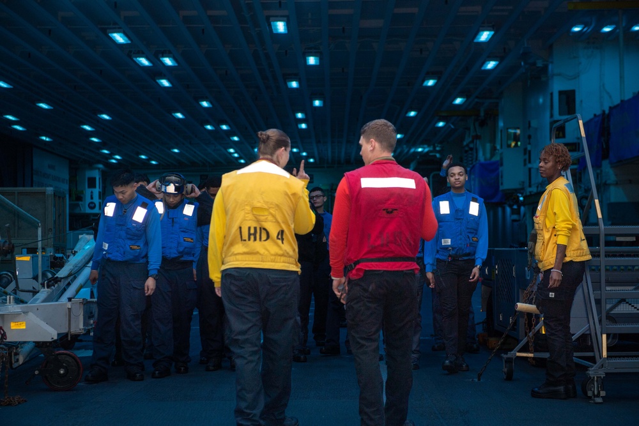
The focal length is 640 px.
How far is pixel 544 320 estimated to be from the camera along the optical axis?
4965 millimetres

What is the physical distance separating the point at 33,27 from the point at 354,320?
43.9 ft

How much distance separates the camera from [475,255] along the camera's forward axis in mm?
6055

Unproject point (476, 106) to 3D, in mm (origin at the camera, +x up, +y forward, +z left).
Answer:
(3889, 23359, -5751)

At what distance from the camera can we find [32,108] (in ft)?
75.5

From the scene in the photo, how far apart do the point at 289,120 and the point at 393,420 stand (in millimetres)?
22322

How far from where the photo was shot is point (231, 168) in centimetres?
3909

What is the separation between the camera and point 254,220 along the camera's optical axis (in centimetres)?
359

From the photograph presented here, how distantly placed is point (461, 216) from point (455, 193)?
26 centimetres

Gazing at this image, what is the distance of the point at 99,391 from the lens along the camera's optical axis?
5285 mm

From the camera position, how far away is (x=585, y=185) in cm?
1478

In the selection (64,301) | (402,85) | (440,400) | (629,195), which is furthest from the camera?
(402,85)

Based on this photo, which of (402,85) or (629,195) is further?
(402,85)

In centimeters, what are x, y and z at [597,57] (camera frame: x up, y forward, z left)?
(402, 1644, -716)

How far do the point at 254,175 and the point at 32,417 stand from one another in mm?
2427

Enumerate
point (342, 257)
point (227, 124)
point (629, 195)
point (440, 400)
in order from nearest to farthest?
1. point (342, 257)
2. point (440, 400)
3. point (629, 195)
4. point (227, 124)

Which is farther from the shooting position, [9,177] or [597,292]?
[9,177]

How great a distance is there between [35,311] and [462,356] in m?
3.86

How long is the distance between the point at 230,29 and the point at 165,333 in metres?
10.3

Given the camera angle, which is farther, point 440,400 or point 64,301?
point 64,301

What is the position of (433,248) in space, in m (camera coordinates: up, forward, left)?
(-0.34, 6.11, -1.09)

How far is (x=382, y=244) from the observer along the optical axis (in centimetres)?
348

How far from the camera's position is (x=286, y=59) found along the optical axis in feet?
56.1
